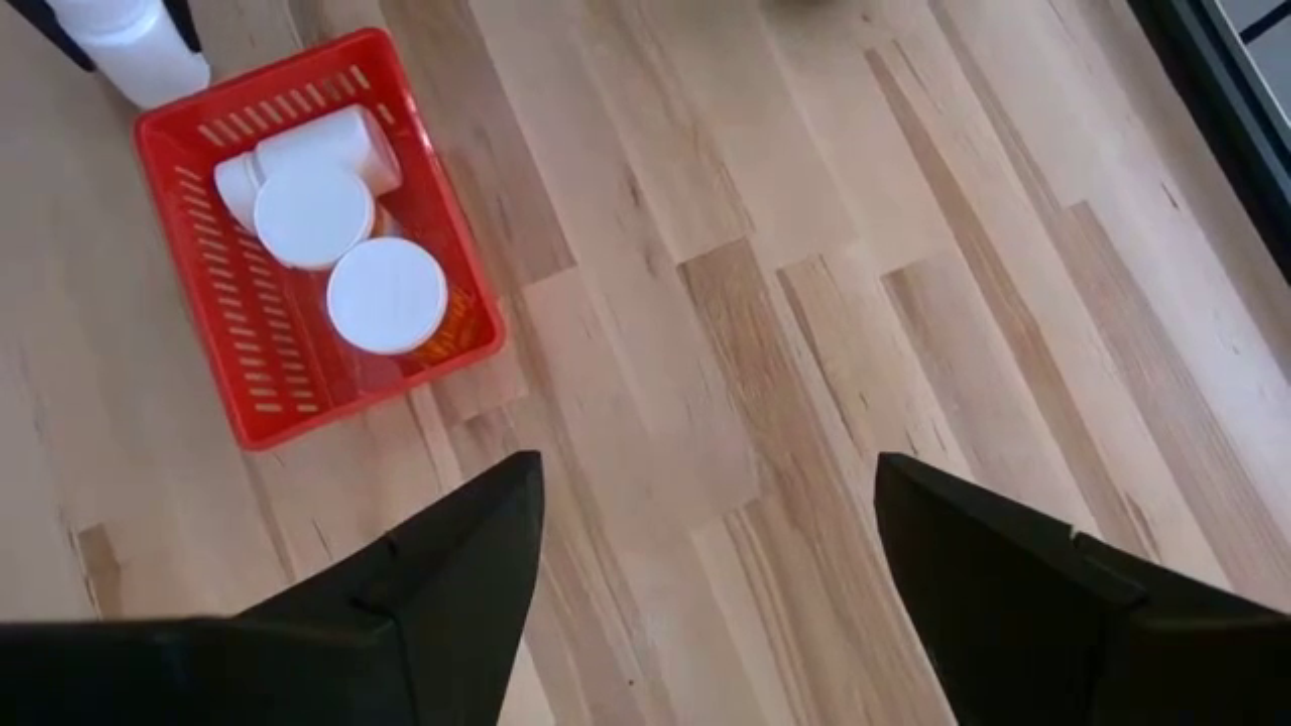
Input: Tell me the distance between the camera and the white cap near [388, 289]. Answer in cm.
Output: 24.9
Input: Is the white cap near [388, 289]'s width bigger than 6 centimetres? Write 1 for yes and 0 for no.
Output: 0
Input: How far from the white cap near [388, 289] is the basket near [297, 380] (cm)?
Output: 8.8
